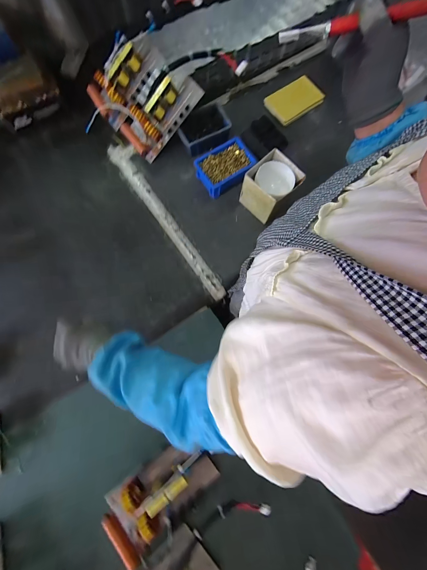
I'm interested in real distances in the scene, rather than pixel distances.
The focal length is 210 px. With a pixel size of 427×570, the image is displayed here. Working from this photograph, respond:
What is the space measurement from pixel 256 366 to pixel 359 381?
8.5 centimetres

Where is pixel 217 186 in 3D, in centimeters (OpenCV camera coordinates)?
(1.1, -25.7, 55.3)

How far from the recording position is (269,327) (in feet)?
0.570

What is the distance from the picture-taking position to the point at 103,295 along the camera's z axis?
546mm

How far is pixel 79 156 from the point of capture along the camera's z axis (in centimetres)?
62.5

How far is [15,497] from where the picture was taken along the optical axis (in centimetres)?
46.3

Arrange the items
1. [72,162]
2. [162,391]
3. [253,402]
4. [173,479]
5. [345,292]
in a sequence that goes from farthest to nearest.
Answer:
[72,162] > [173,479] > [162,391] > [253,402] > [345,292]

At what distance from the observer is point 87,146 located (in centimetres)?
64.0

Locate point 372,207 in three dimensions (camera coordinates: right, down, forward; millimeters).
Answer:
(127, -61, 170)

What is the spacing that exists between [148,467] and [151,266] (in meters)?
0.462

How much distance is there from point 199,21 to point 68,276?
0.861 meters

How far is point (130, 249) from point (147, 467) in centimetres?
51.1

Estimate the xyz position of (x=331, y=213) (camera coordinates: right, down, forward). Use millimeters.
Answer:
(122, -74, 219)

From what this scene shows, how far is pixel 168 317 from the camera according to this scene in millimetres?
545

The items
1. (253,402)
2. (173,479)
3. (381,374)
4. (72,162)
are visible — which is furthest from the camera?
(72,162)

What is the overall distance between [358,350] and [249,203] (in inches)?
20.58

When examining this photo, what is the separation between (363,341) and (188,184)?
607 mm

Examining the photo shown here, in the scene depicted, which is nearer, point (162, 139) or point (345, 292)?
point (345, 292)

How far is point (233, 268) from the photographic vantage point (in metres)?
0.581

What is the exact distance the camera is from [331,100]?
0.685m

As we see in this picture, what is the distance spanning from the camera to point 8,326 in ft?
1.652

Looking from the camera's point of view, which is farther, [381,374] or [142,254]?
[142,254]

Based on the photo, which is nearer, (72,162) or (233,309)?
(233,309)
